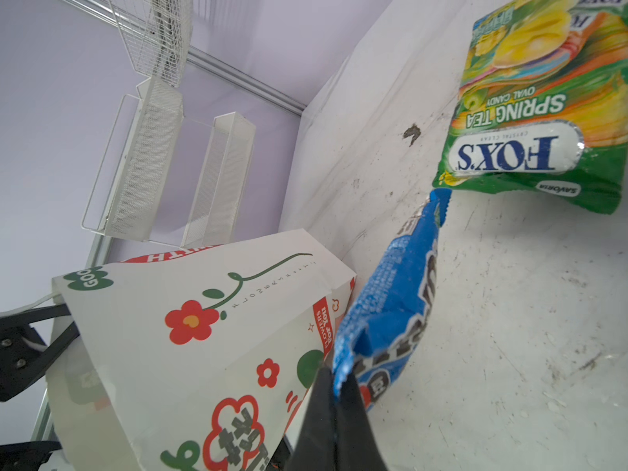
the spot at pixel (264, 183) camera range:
80 centimetres
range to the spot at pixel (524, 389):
16 centimetres
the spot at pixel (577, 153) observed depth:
14 centimetres
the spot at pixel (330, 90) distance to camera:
63 centimetres
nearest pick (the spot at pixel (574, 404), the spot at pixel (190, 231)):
the spot at pixel (574, 404)
